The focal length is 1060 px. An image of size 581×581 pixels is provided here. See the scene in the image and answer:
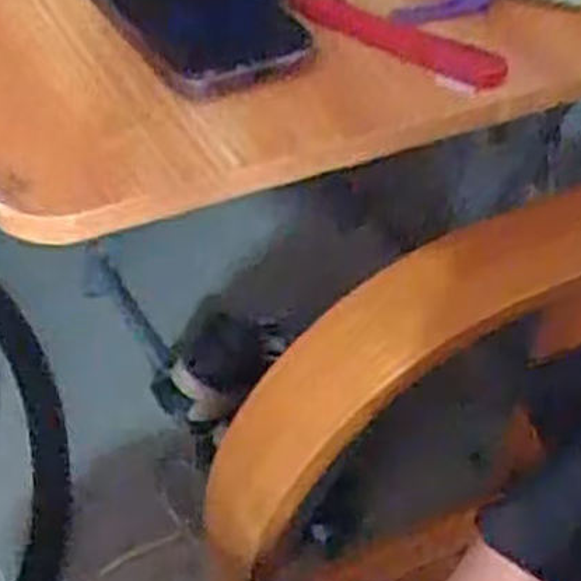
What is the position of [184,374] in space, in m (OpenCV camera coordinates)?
(-0.114, 0.091, 1.130)

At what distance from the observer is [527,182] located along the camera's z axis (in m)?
1.079

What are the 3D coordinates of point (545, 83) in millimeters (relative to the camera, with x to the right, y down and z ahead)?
(132, -106, 564)

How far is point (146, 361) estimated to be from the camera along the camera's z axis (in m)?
1.227

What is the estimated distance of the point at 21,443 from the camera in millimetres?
1168

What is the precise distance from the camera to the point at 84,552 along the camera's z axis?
3.709ft

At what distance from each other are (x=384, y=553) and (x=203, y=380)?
432 mm

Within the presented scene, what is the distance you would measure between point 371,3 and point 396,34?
1.43 inches

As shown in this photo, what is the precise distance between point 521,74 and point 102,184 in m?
0.227

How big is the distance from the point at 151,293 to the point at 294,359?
2.017 ft

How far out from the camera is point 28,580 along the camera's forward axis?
1109mm

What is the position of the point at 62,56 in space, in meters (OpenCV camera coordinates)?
(-0.116, -0.117, 0.556)

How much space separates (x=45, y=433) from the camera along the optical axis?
117.8 centimetres

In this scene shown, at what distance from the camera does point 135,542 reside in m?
1.129

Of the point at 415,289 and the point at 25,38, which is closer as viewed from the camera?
the point at 25,38

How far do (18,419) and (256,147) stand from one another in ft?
2.467

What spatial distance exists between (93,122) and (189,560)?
0.662m

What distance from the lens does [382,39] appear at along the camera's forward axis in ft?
1.884

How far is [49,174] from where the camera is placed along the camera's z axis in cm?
49.2
